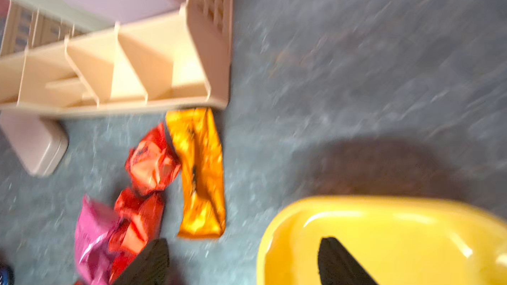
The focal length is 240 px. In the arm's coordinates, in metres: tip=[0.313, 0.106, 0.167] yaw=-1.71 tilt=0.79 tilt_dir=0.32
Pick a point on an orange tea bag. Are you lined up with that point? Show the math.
Orange tea bag: pixel (190, 124)
Going straight down, the gripper lands at: (292, 220)
Gap right in the picture ≈ -0.113 m
Gap up in the picture ≈ 0.081 m
Picture right, in the arm's axes = (cos(yaw), sin(yaw)) = (cos(-1.71), sin(-1.71)) = (-0.139, -0.990)
Picture up, in the arm's axes = (-sin(yaw), cos(yaw)) = (0.990, -0.139)
Move = gap right × picture right + gap up × picture up = -0.113 × (-0.139, -0.990) + 0.081 × (0.990, -0.139) = (0.096, 0.101) m
New position = tip + move = (0.313, 0.106) + (0.096, 0.101) = (0.409, 0.207) m
Distance to move = √(0.096² + 0.101²) = 0.139 m
Lined up (within 0.02 m)? 0.139 ≥ 0.02, so no
